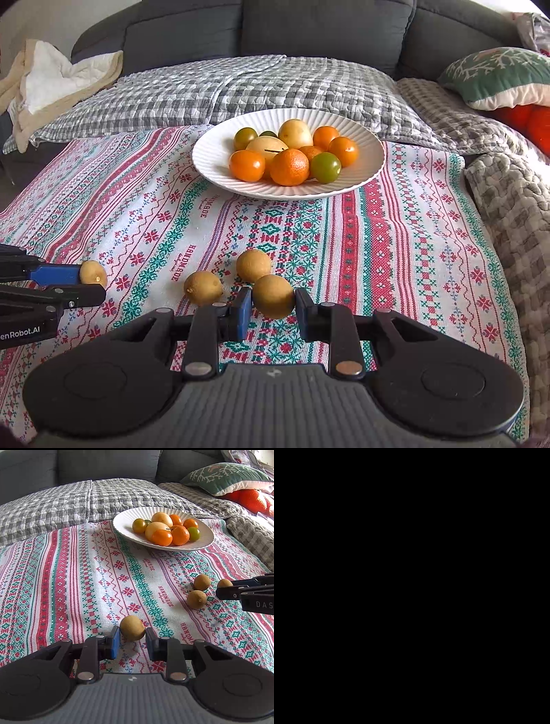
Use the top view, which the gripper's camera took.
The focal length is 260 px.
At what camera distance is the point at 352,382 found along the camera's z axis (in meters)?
0.051

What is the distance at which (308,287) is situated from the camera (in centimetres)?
18.4

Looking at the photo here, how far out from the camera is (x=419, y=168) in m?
0.278

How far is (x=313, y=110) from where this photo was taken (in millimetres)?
329

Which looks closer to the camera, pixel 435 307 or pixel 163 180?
pixel 435 307

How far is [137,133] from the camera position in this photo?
1.278 feet

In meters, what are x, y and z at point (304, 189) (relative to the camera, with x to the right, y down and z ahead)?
(0.028, -0.040, 0.228)

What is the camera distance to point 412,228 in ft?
0.684

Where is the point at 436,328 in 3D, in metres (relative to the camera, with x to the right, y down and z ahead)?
(0.115, 0.066, 0.145)

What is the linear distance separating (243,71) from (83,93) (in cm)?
82.3

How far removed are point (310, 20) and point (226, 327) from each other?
0.876 metres

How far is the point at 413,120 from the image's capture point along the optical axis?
0.315 metres

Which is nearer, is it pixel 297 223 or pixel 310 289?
pixel 310 289

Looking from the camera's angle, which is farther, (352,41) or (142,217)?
(352,41)

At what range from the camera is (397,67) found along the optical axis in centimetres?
61.5

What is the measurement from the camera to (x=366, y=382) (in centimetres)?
5.2

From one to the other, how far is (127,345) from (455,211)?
30.7 cm

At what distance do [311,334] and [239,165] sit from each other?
17.7 centimetres

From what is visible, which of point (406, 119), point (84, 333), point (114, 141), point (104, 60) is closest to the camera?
point (84, 333)

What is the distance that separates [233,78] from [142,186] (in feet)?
0.953

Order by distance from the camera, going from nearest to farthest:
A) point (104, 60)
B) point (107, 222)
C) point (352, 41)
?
point (107, 222), point (352, 41), point (104, 60)

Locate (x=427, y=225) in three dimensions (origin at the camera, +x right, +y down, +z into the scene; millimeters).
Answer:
(152, -8, 218)

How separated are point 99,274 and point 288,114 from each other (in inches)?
11.98
